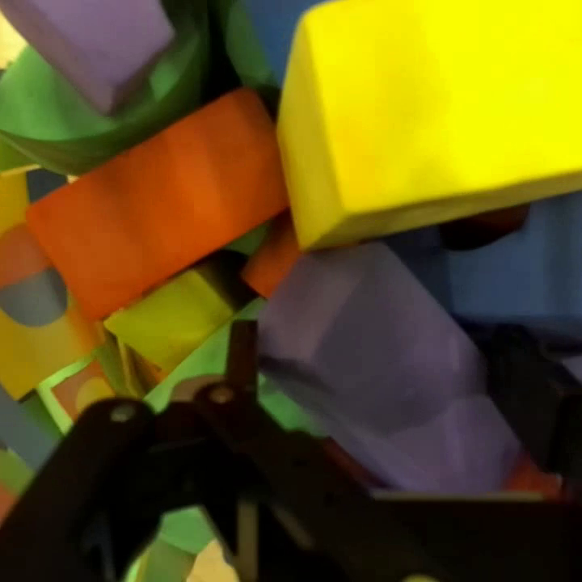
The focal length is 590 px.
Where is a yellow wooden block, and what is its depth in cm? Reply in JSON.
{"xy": [470, 107], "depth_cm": 10.3}
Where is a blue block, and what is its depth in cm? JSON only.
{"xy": [567, 280], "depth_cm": 14.5}
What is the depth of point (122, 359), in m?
0.22
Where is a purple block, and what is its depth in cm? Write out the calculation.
Pixel: (370, 356)
Endpoints: (288, 275), (505, 480)
Size in the image = sqrt((505 - 288)^2 + (480 - 275)^2) = 299 px
Physical size ≈ 8.0 cm
Depth = focal length * physical size / size in the image = 590 * 8.0 / 299 = 15.8 cm
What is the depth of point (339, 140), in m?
0.10
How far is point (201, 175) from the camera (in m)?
0.17
